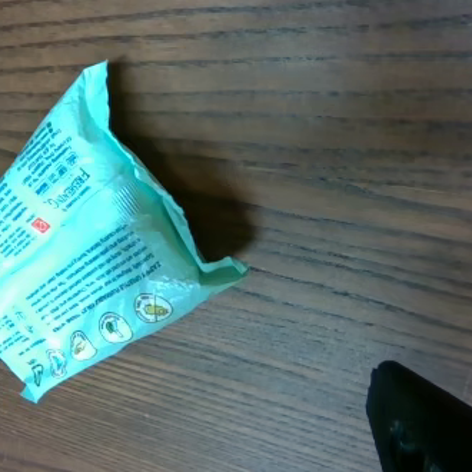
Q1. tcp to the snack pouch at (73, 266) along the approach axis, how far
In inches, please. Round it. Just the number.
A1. 2

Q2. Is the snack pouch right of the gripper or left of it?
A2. left

